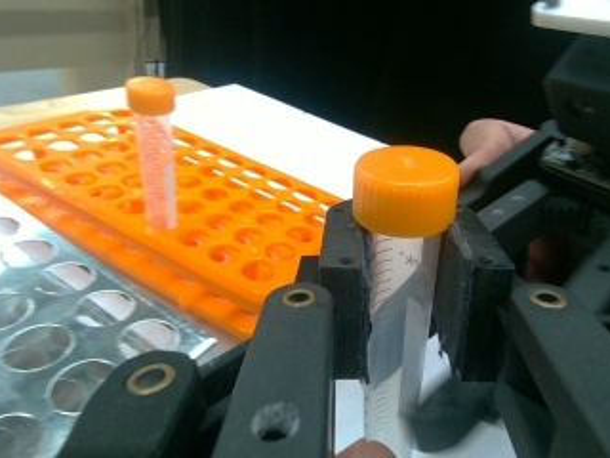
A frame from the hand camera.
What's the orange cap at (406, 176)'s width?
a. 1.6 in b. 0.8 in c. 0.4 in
b. 0.8 in
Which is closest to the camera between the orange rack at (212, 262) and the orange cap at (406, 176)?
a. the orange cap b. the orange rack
a. the orange cap
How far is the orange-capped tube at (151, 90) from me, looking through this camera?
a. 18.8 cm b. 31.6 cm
a. 18.8 cm
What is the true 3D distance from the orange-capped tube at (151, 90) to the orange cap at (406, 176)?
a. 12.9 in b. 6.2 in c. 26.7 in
b. 6.2 in
